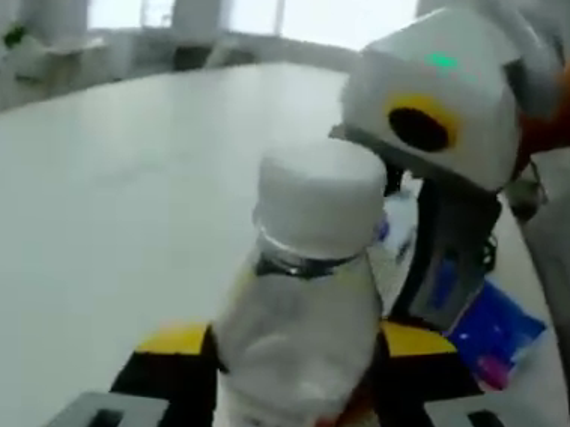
The table @ (56, 227): how much farther than the white cap @ (318, 196)? Answer: 8.4 inches.
The spot at (158, 23): how much farther than the spot at (435, 275)? Answer: 106.9 inches.
The spot at (345, 47): how much farther than the spot at (80, 194)? Answer: 77.7 inches.
The spot at (170, 127): how much farther than the spot at (230, 196)? Answer: 7.8 inches.
the depth at the spot at (190, 36)? Answer: 109.5 inches.
